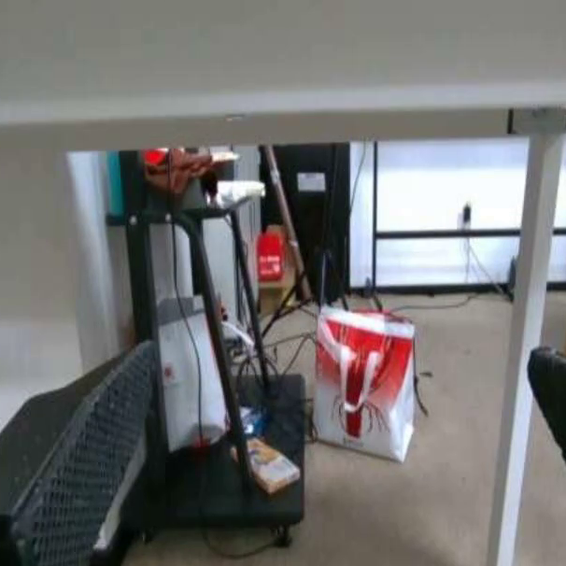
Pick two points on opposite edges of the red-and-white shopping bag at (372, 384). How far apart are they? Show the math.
Physical span ≈ 28.6 cm
Edge pixels: (316, 382), (413, 386)
Span in the image = sqrt((413 - 316)^2 + (386 - 382)^2) = 97 px
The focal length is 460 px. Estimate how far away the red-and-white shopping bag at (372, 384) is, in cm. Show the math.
Depth = focal length * physical span / span in the image = 460 * 28.6 / 97 = 135.6 cm
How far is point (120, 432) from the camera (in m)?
0.099
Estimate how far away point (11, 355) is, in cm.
87.2
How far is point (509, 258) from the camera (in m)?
2.865
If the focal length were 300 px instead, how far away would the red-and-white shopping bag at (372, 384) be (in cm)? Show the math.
Depth = focal length * physical span / span in the image = 300 * 28.6 / 97 = 88.5 cm
